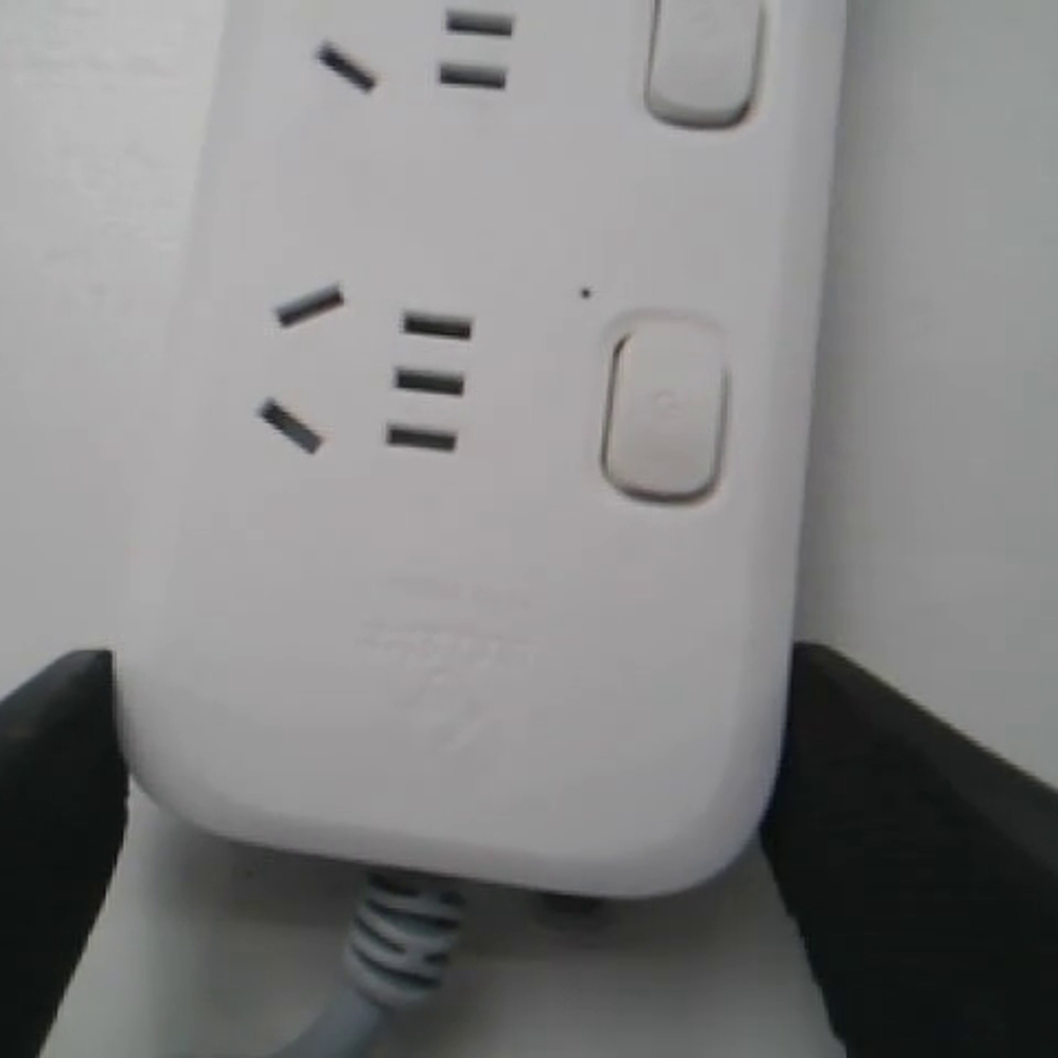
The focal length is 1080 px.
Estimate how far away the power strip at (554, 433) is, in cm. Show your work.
True span ≈ 6.8 cm
Edges: (162, 399), (803, 455)
Span in pixels = sqrt((803 - 162)^2 + (455 - 399)^2) = 643 px
Depth = focal length * true span / span in pixels = 1080 * 6.8 / 643 = 11.4 cm
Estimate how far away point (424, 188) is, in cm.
11.6
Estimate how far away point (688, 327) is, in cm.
11.4
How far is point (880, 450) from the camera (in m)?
0.144
